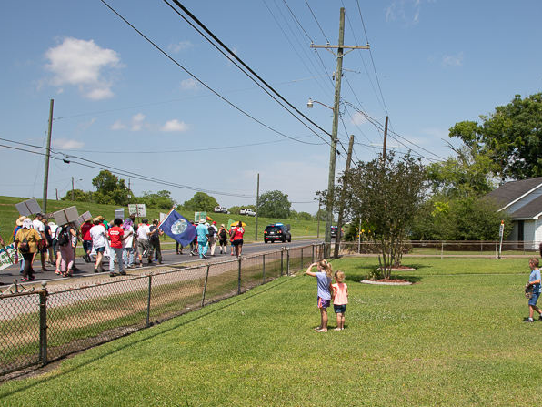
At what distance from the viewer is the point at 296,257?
71.6ft

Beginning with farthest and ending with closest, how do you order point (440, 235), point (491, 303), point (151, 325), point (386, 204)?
point (440, 235) > point (386, 204) > point (491, 303) > point (151, 325)

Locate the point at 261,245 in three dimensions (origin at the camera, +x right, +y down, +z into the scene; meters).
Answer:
(-0.81, 3.60, 44.20)

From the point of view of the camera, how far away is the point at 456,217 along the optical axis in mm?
38522

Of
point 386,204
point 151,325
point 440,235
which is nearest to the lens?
point 151,325

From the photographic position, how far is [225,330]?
888cm

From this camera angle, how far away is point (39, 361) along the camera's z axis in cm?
670

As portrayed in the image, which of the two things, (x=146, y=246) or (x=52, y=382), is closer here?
(x=52, y=382)

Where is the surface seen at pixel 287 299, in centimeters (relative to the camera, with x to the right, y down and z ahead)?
(43, 242, 1302)

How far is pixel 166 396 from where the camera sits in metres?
5.42

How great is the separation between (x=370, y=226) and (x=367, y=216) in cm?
109

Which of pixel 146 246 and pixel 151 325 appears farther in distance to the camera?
pixel 146 246

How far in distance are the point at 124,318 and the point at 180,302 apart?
2275 mm

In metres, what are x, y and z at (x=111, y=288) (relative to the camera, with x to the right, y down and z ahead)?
(-2.89, 1.54, 9.42)

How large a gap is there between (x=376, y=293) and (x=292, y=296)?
2810mm

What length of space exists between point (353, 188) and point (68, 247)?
966 cm

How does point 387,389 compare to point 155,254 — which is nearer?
point 387,389

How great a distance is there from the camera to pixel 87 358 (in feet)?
23.0

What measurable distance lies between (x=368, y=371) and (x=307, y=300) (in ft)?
21.8

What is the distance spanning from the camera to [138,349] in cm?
746

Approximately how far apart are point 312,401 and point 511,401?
6.61 ft

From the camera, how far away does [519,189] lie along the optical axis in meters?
42.2

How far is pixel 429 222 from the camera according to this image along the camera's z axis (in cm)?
4038
